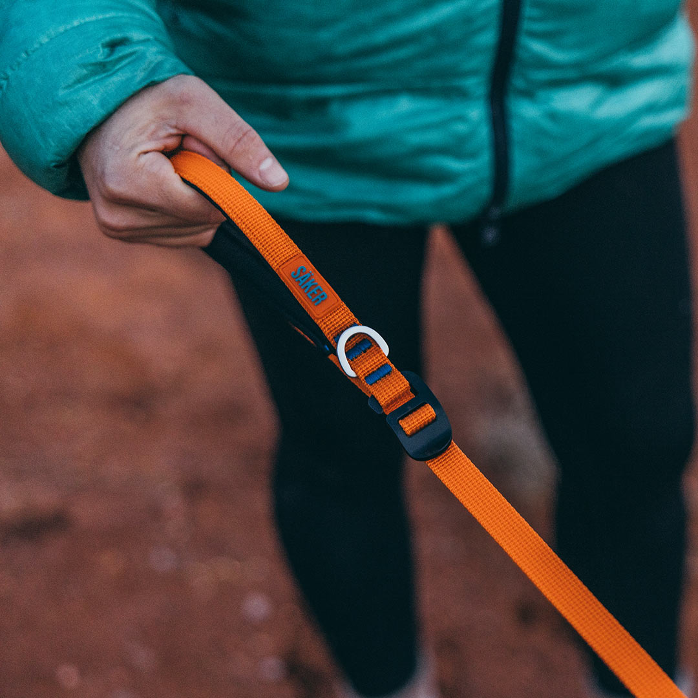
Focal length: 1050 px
Q1. How much is the width of the black plastic buckle?
A1. Edge to edge, the black plastic buckle spans 2.7 centimeters.

Q2. How far does the black plastic buckle extend at its longest?
A2. From one end to the other, the black plastic buckle is roughly 4.6 centimeters.

Q3. Quick check: width of the silver d-ring located at (351, 333)?
A3. The width of the silver d-ring located at (351, 333) is 2.5 centimeters.

Q4. Can you tell whether the orange logo tag is broader than 3 centimeters? (Y/N)
A4. N.

Q5. How far does the camera sit from the orange logo tag?
A5. In this image, the depth of the orange logo tag is roughly 54.4 centimeters.

